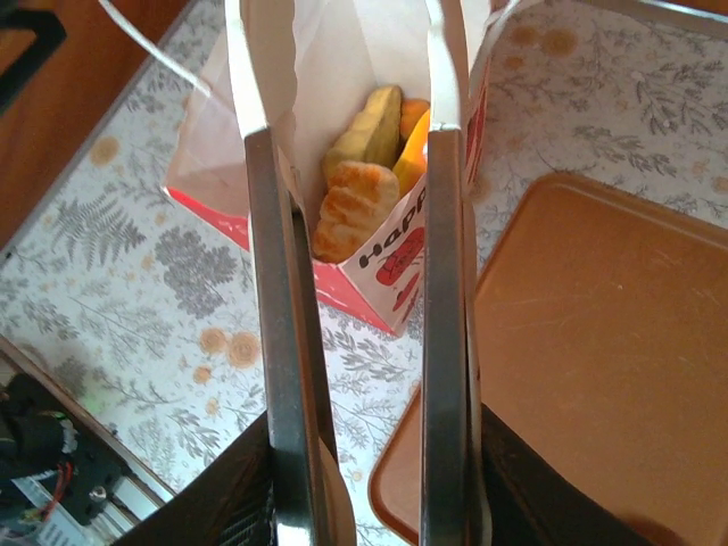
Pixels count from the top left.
Tell me, which is farther from the gripper's fingertips: the bare brown tray at x=603, y=296 or the fake bread at x=362, y=196? The bare brown tray.
In the camera image, which side of the bag at x=353, y=46 is the hand on: right or left? Right.
To reach the bag at x=353, y=46, which vertical direction in the picture must the bare brown tray at x=603, y=296 travel? Up.
